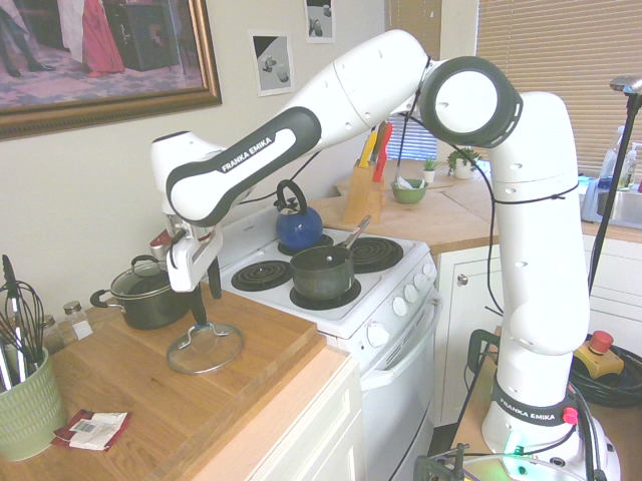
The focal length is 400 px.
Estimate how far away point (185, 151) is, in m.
0.668
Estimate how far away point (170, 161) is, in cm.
66.4
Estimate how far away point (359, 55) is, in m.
0.542
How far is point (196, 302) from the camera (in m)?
0.753
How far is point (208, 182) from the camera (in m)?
0.574
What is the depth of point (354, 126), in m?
0.572
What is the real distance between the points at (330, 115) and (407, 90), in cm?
11.0
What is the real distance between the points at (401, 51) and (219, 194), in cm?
31.5
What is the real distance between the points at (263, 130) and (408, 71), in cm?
20.8
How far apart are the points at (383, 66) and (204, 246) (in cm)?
45.6
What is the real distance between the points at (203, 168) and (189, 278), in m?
0.209
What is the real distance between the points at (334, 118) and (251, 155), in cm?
12.6
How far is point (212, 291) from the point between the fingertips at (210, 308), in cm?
4.4
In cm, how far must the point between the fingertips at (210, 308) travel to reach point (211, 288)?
4.7
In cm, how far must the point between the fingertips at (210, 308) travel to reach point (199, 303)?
7.2
